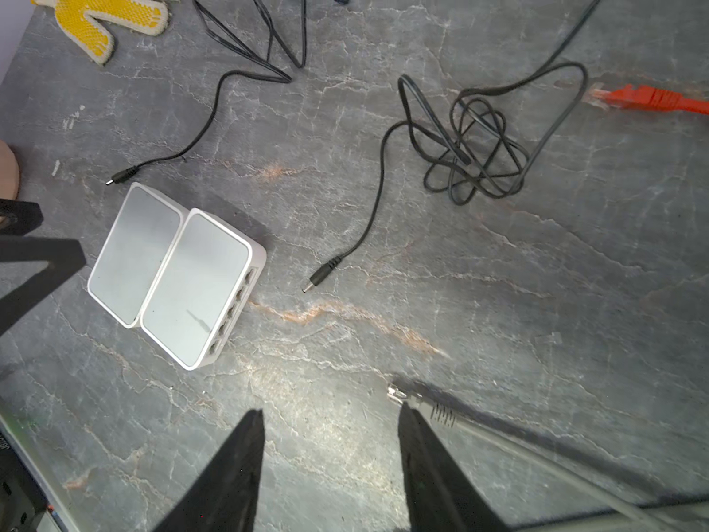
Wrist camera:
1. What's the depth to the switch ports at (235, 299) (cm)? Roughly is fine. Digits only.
23
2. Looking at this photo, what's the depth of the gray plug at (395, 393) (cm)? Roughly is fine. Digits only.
20
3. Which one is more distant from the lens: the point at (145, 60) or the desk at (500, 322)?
point at (145, 60)
